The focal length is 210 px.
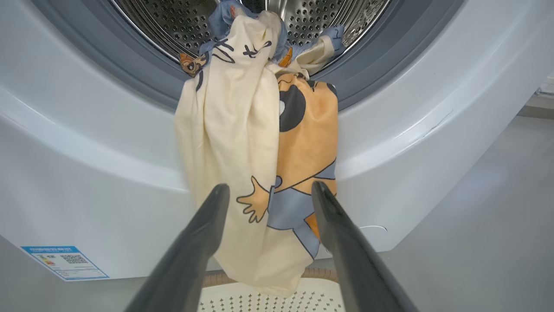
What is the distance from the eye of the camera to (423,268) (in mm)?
405

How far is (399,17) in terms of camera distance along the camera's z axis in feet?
0.594

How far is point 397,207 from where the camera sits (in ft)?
1.033

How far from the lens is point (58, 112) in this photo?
6.10 inches

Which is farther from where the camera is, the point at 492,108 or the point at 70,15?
the point at 492,108

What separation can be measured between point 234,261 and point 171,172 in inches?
4.36

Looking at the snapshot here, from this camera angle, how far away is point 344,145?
0.233 meters

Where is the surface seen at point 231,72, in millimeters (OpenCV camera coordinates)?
(-29, -52, 142)

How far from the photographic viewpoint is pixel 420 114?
0.709 ft

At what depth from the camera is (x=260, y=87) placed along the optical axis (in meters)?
0.146

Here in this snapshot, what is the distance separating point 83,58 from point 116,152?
0.081 meters

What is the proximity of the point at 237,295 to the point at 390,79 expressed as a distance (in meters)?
0.288

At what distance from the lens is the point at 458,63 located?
18.9cm

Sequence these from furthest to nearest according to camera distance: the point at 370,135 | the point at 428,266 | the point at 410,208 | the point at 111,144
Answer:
1. the point at 428,266
2. the point at 410,208
3. the point at 370,135
4. the point at 111,144

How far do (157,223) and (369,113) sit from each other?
0.840 feet

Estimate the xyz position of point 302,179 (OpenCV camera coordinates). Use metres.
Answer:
(0.021, 0.022, 0.163)

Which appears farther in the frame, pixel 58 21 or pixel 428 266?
pixel 428 266

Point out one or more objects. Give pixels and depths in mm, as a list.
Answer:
- blue-grey rubber gasket (143, 69): 171 mm
- blue energy sticker (65, 261): 256 mm
